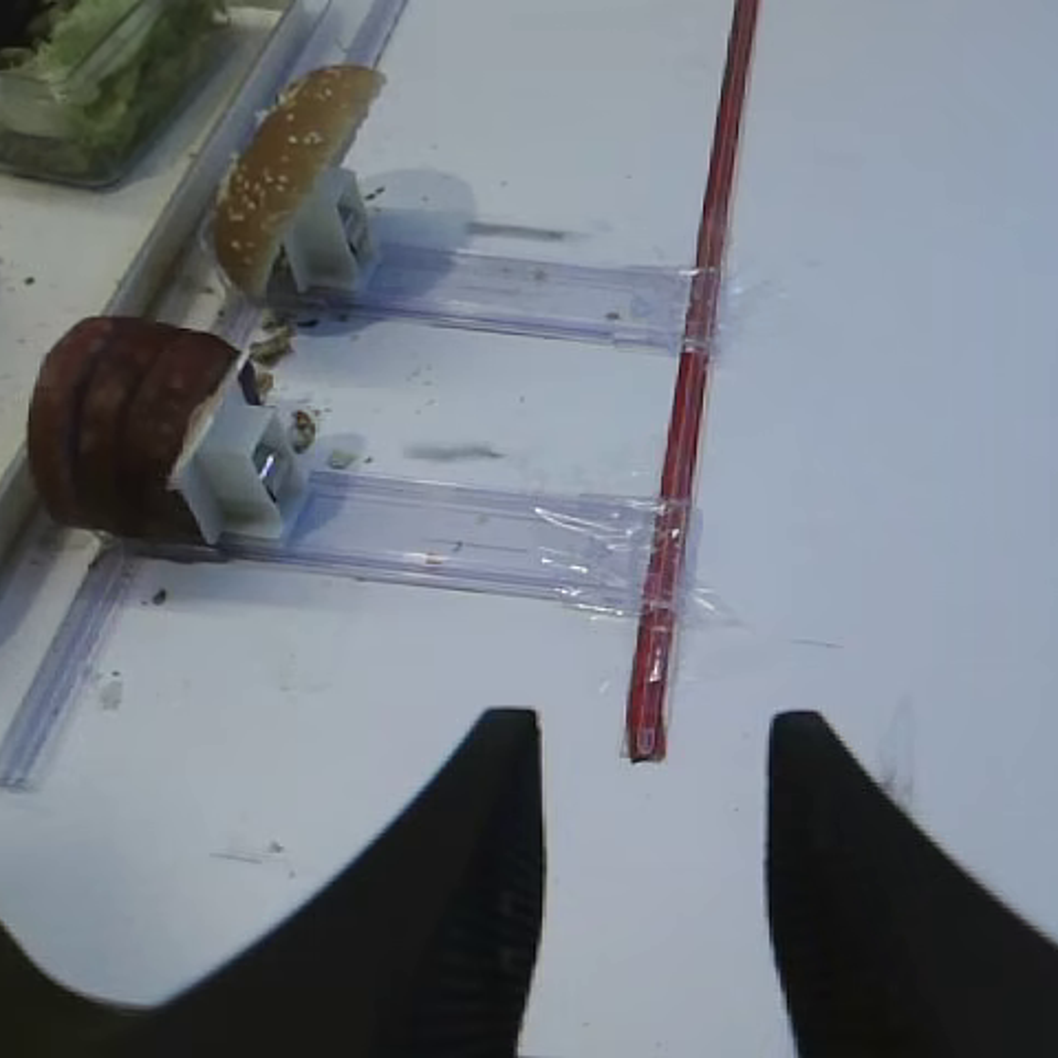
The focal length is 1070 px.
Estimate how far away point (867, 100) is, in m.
0.475
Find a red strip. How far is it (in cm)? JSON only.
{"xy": [682, 419], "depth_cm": 36.8}
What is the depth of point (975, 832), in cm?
28.8
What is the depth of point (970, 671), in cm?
31.5
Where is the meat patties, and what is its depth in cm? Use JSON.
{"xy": [111, 419], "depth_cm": 29.0}
